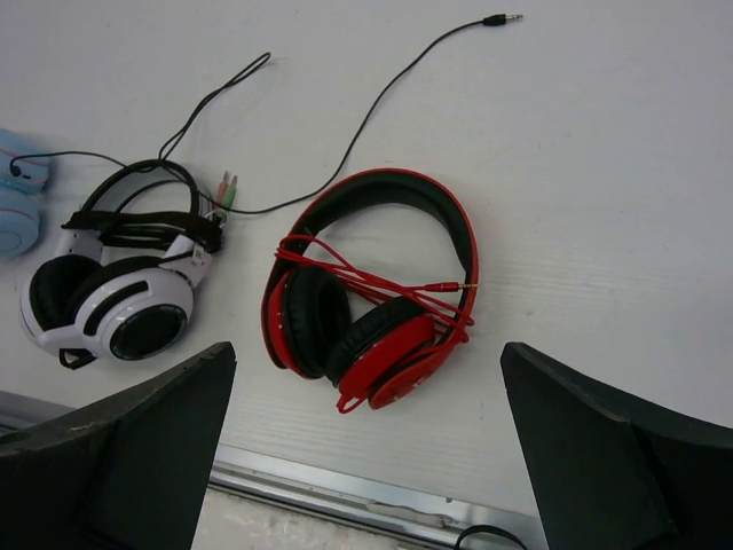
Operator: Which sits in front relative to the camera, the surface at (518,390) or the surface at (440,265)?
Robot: The surface at (518,390).
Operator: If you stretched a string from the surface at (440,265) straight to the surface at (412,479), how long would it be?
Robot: 171 millimetres.
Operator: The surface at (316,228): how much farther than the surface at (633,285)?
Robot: 59 millimetres.
